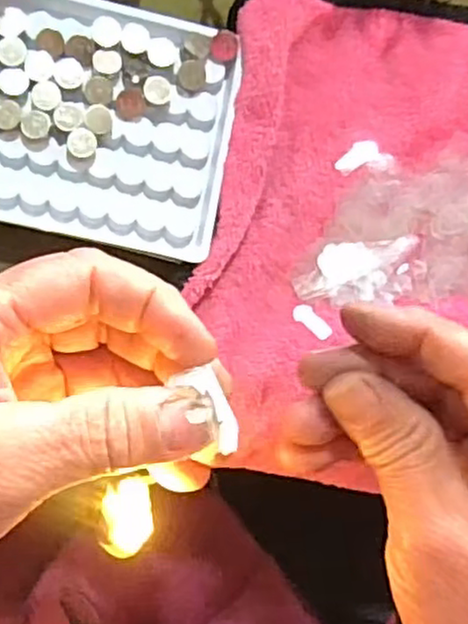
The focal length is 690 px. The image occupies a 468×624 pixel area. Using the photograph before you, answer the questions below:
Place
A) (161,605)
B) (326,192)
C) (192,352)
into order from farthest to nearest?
(161,605) > (326,192) > (192,352)

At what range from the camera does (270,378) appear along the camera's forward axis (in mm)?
279

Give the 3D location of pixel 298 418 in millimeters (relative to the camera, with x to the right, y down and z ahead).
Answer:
(21, 36, 242)

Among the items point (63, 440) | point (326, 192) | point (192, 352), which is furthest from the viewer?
point (326, 192)

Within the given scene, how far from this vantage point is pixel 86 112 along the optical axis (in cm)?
25.7

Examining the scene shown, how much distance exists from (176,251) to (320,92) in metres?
0.093

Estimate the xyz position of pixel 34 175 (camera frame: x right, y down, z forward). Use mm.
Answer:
(-78, -54, 260)

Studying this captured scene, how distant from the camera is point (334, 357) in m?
0.239

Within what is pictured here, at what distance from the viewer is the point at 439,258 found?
1.003 feet

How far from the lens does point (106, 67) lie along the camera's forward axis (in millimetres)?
262

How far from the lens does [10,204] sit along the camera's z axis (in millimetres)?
257

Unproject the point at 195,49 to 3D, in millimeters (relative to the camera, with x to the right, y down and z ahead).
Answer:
(-16, -104, 271)

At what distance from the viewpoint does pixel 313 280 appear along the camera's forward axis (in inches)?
11.58

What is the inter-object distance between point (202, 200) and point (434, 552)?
14.8cm

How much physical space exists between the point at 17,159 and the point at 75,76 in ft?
0.127

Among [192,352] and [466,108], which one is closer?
[192,352]

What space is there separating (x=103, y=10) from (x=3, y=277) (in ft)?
0.415

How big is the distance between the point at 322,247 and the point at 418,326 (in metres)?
0.078

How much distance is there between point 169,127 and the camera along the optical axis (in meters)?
0.272

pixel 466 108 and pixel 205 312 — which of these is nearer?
pixel 205 312

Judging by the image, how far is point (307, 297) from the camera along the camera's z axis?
11.50 inches

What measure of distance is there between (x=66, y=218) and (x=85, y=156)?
0.025 metres

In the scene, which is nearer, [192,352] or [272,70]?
[192,352]
